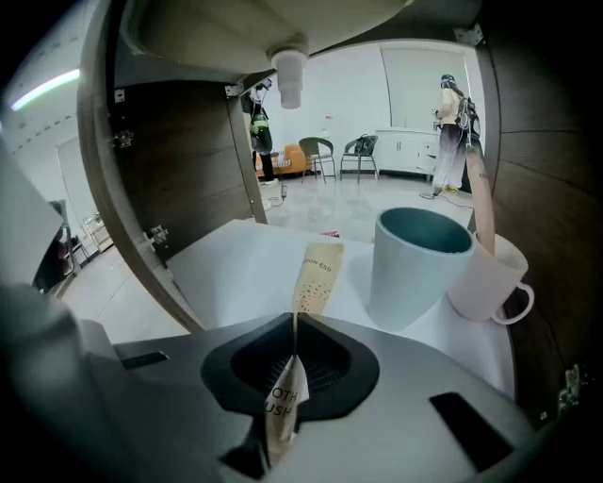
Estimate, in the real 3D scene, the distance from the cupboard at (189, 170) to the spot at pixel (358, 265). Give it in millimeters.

518 mm.

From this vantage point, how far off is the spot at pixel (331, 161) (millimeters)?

2474 mm.

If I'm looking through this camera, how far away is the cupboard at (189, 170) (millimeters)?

343 mm.

